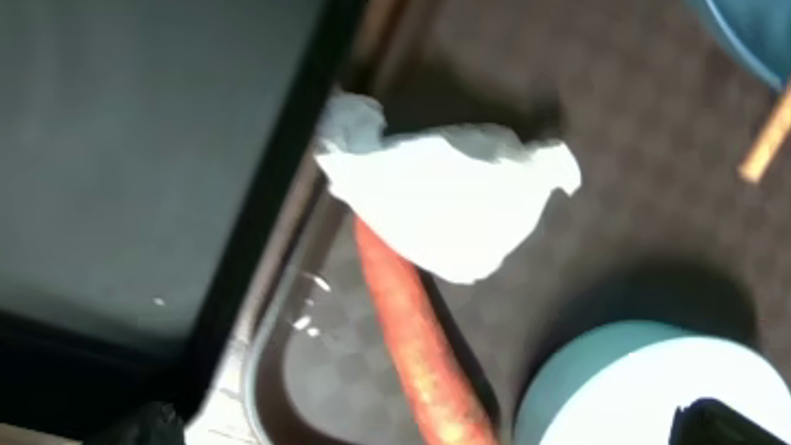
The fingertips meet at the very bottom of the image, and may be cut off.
the carrot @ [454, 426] side relative to gripper (left/right):
right
the brown tray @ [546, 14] offset above or below gripper aim (wrist camera):
up: 11 mm
the brown tray side-to-side offset from the jaws:
right: 48 mm
the brown tray offset from fingertips along pointing direction:
207 mm
the carrot offset from fingertips along pointing direction:
135 mm
